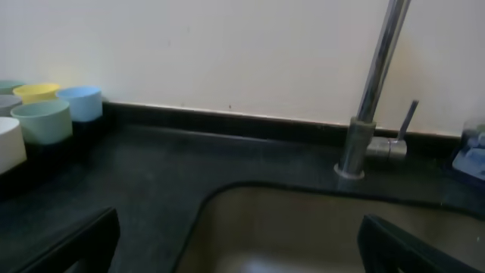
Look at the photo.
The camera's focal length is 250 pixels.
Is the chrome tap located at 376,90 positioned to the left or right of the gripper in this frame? right
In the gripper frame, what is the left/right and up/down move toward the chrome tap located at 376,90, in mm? right 188, down 33
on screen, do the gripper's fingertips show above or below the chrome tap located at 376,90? below
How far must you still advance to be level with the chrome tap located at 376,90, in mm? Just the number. 275
